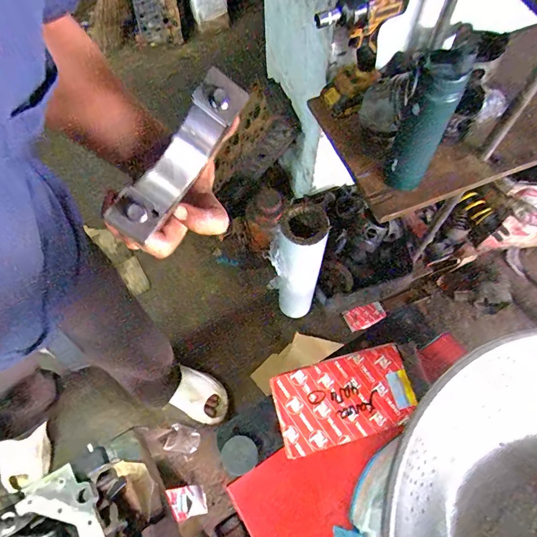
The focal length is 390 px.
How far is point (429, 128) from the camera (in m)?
0.633
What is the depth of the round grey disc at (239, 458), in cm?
44.7
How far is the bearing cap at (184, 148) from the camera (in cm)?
25.3
